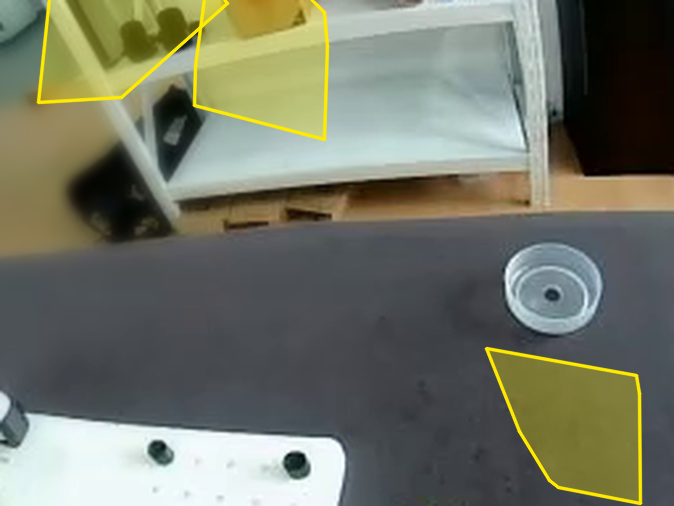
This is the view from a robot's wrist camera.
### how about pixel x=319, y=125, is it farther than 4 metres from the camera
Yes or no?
No

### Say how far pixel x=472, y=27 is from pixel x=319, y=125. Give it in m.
Straight line: 0.62 metres.

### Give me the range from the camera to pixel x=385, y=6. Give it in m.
That's 1.23 metres.

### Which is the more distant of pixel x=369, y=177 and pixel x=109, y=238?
Probably pixel x=109, y=238.

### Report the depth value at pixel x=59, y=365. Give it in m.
About 0.37 metres.

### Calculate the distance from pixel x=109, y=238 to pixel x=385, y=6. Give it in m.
Around 1.20 metres.

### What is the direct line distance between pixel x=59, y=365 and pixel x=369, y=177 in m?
Roughly 1.26 metres.

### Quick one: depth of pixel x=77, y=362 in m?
Pixel x=77, y=362 sits about 0.37 metres away.

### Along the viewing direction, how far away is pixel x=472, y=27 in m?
The camera is 1.72 metres from pixel x=472, y=27.

